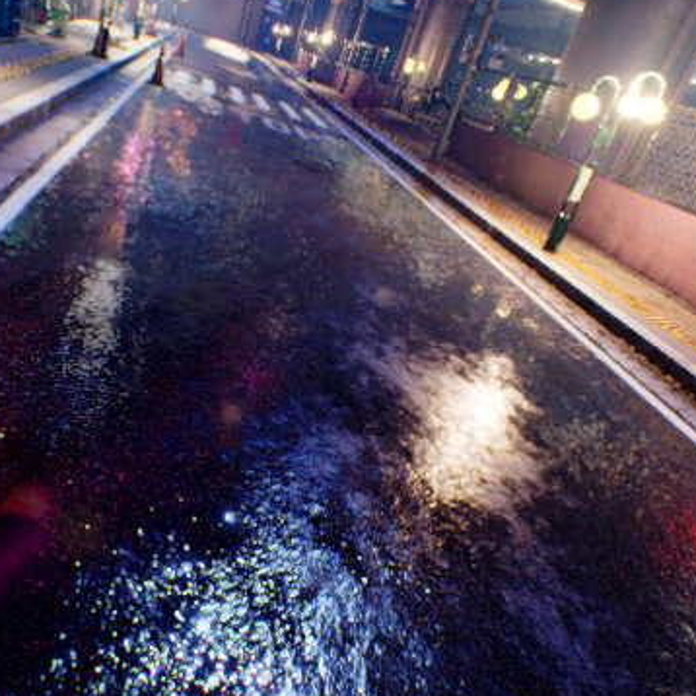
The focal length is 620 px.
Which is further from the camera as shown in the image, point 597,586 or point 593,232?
point 593,232

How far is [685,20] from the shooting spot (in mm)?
12248

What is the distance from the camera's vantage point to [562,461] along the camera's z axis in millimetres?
3758

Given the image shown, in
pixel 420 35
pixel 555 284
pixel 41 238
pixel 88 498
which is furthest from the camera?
pixel 420 35

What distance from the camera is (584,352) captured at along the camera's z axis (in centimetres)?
583

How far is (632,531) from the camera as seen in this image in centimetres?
331

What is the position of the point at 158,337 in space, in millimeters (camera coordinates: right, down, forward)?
(-1090, -61, 3505)

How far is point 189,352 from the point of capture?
3.46 metres

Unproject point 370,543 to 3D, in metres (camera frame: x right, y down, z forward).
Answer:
(0.09, 0.80, 2.56)

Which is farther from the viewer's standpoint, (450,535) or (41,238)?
(41,238)

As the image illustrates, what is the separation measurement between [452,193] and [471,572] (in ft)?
30.4

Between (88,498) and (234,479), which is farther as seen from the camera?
(234,479)

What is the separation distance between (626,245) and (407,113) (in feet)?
54.6

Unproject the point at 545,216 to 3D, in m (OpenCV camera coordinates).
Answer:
(3.59, -2.41, 11.60)

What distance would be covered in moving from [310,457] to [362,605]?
84 centimetres

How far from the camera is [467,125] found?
15.5 meters

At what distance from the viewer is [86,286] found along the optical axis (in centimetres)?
378

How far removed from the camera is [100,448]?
8.28ft

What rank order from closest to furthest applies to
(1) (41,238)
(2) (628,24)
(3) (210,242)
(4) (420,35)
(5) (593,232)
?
1. (1) (41,238)
2. (3) (210,242)
3. (5) (593,232)
4. (2) (628,24)
5. (4) (420,35)

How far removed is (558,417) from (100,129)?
6.65 meters

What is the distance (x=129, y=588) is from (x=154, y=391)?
1197 millimetres

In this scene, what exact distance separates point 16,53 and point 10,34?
2109 mm

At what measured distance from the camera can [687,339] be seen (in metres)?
6.66
